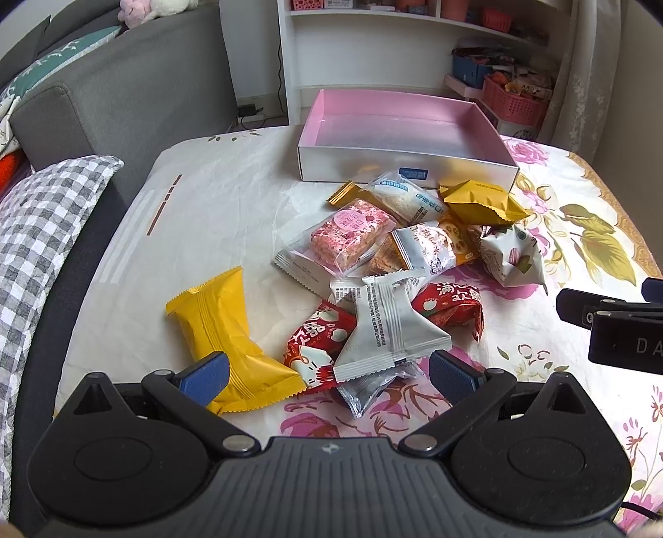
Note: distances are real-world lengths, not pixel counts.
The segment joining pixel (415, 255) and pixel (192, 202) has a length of 25.4 cm.
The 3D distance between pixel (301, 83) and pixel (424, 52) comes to 52.2 cm.
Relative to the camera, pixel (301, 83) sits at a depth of 105.7 cm.
